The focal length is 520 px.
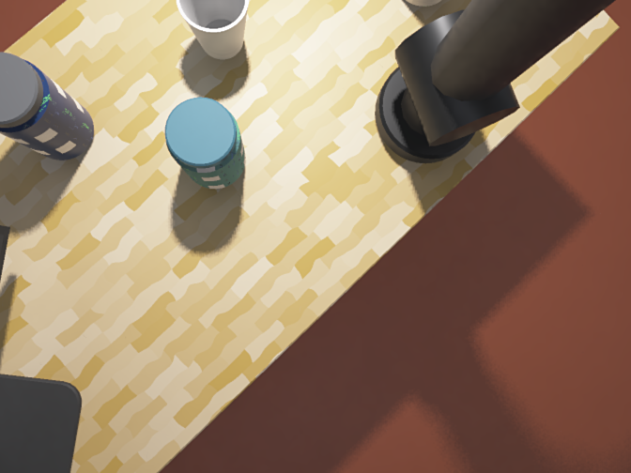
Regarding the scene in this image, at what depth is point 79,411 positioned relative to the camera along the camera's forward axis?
2.011ft

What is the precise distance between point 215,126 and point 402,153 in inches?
9.69

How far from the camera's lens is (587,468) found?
4.302 ft

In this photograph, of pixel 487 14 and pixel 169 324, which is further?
pixel 169 324

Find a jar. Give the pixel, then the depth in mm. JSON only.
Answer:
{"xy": [26, 106], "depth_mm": 489}

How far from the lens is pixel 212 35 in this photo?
57.0 cm

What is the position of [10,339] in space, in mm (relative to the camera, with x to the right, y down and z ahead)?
(-362, 122, 619)

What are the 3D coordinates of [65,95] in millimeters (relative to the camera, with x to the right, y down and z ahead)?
(-268, -151, 558)

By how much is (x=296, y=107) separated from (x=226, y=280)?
236 mm

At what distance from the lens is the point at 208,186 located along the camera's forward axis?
2.052 ft

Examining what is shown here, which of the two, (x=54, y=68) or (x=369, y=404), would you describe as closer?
(x=54, y=68)

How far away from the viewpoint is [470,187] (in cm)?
133.7

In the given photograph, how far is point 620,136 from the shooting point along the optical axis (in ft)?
4.523

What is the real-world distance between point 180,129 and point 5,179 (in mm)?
268

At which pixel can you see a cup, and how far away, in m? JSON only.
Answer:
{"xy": [216, 18], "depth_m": 0.657}

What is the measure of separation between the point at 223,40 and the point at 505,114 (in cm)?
32.2

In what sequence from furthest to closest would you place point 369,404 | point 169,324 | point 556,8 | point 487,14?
1. point 369,404
2. point 169,324
3. point 487,14
4. point 556,8

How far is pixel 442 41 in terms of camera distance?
1.621 feet

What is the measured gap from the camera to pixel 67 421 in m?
0.608
